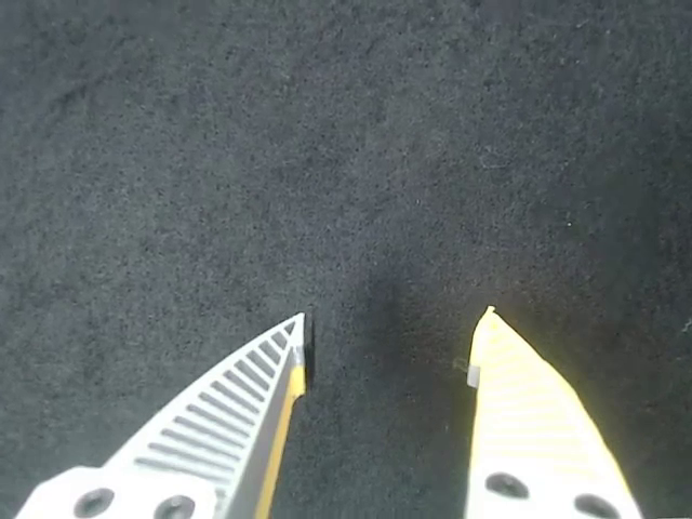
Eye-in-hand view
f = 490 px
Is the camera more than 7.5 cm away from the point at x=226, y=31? Yes
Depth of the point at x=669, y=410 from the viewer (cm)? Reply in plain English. Maybe 15.2 cm.
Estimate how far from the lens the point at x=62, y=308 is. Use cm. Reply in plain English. I'd say 16.1 cm.
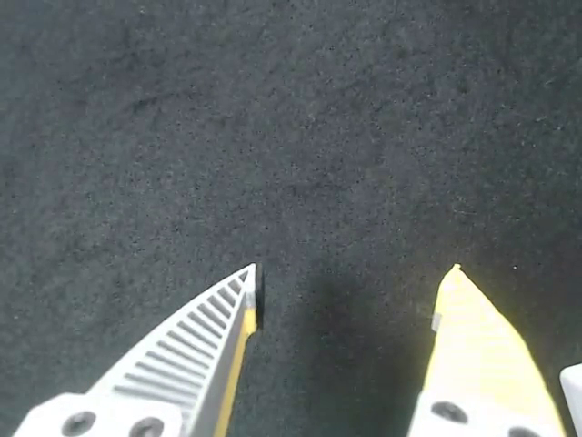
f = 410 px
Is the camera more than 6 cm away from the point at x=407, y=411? Yes
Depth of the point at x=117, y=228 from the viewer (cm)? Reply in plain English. Maybe 16.5 cm.
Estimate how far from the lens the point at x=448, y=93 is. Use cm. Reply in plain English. I'd say 16.5 cm.
